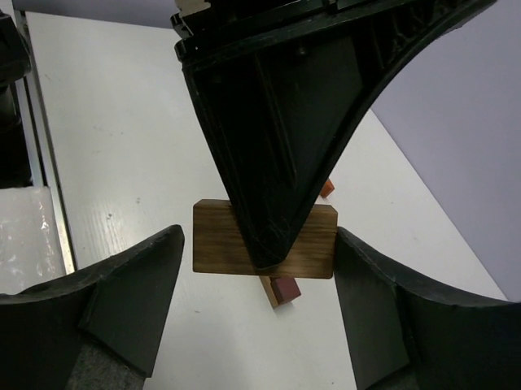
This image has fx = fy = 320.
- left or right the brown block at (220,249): Left.
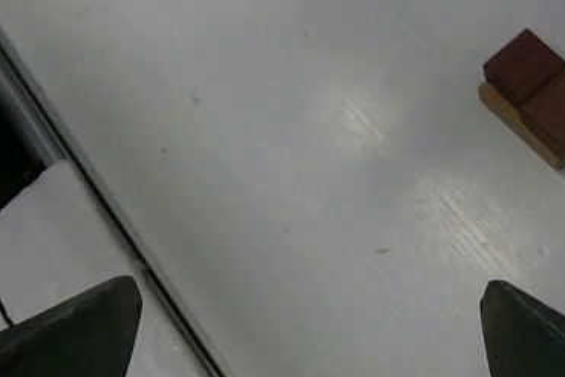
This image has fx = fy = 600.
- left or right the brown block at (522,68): Right.
